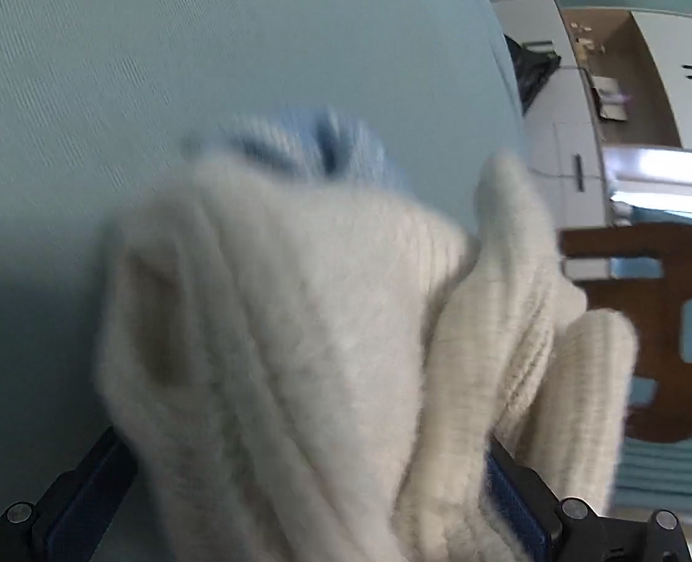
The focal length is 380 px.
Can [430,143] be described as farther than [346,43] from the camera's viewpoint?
Yes

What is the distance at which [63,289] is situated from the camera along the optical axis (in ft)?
0.26

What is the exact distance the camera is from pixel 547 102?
3.965 feet

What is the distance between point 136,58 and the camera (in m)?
0.09

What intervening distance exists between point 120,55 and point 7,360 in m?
0.09

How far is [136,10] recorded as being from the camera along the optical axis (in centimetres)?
8.6

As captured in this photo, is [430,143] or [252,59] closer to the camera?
[252,59]

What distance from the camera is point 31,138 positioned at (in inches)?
2.65

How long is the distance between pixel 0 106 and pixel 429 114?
27.5 cm

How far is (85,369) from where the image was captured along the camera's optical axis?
0.09m

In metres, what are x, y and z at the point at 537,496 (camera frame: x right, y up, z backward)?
(0.046, -0.047, -0.069)

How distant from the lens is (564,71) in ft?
3.84

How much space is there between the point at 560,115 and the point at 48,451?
5.186 feet

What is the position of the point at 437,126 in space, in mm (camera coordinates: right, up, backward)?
(76, 124, -284)

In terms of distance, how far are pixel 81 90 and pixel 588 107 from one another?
1563 mm

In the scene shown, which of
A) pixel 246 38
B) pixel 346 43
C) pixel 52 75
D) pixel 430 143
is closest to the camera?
pixel 52 75

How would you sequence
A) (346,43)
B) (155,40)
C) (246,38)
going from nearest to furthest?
(155,40), (246,38), (346,43)

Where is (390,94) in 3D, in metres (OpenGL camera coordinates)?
(0.031, 0.118, -0.219)

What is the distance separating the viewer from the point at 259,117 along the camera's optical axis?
0.444 ft

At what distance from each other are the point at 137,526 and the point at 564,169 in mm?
1444

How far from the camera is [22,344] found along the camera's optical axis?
0.228 feet

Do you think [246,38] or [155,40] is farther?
[246,38]

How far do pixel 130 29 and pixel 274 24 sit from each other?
2.81 inches
